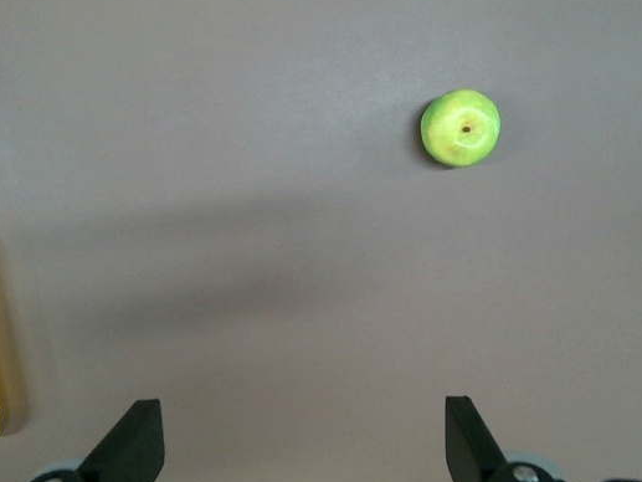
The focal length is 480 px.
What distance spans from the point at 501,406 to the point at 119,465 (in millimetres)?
595

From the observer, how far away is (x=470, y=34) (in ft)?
1.732

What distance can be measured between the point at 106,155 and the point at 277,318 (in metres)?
0.271

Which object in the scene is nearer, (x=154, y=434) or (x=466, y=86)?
(x=154, y=434)

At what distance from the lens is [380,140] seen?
1.801 feet

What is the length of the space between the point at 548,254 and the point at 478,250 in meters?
0.088

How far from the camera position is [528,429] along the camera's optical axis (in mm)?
627

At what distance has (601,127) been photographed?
552 millimetres

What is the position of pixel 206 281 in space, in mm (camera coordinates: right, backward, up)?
(-135, -576, -48)

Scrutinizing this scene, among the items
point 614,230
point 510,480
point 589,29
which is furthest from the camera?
point 614,230

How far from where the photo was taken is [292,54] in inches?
20.77

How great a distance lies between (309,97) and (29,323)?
42.5 cm

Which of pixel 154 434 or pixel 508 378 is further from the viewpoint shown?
pixel 508 378

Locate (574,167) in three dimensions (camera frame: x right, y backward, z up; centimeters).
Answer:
(30.3, -56.0, 8.8)

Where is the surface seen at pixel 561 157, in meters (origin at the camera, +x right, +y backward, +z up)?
(0.287, -0.558, 0.100)

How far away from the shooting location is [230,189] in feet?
1.822

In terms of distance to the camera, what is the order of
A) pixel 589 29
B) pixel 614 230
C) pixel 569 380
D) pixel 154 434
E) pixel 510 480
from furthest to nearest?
1. pixel 569 380
2. pixel 614 230
3. pixel 589 29
4. pixel 154 434
5. pixel 510 480

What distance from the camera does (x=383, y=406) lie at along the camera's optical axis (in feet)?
2.015

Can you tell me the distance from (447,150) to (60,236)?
44.7 centimetres

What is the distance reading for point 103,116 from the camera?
53.6 centimetres

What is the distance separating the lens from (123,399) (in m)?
0.602

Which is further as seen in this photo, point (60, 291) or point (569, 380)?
point (569, 380)

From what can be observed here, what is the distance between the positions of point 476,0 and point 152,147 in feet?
1.305
